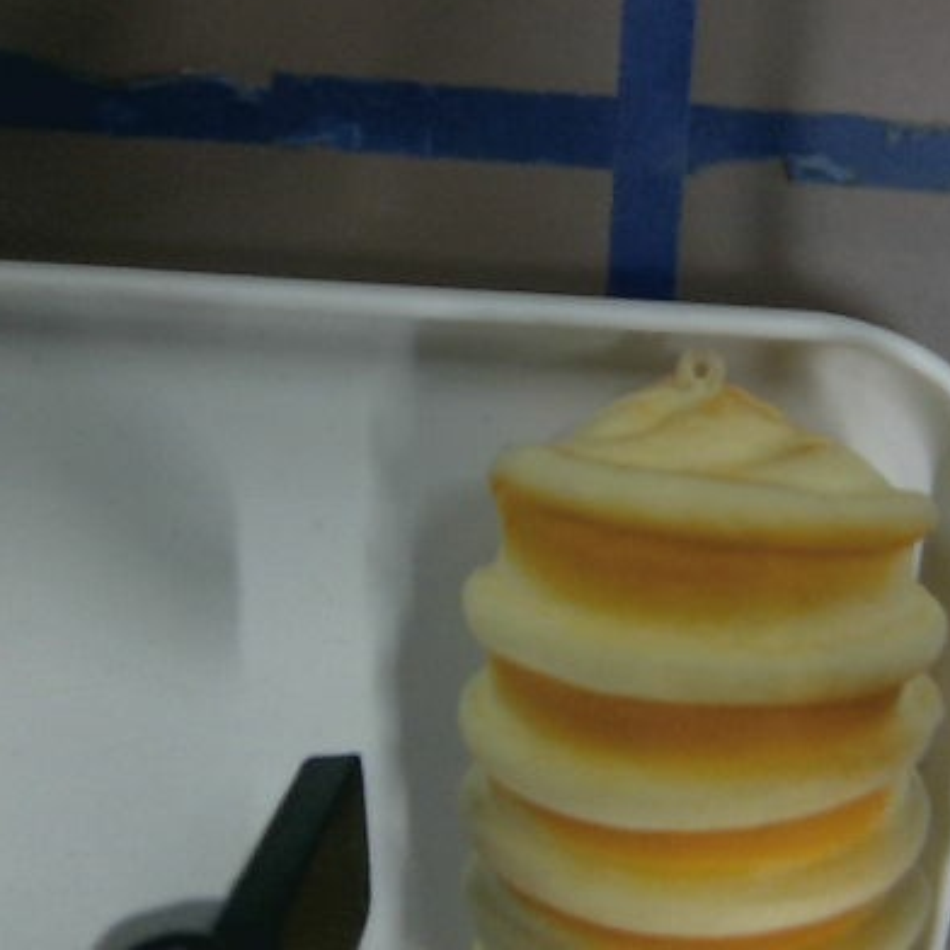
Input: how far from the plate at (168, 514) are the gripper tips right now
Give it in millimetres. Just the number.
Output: 87
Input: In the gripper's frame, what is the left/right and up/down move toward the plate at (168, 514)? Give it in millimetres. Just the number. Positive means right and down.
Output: [-79, -35]
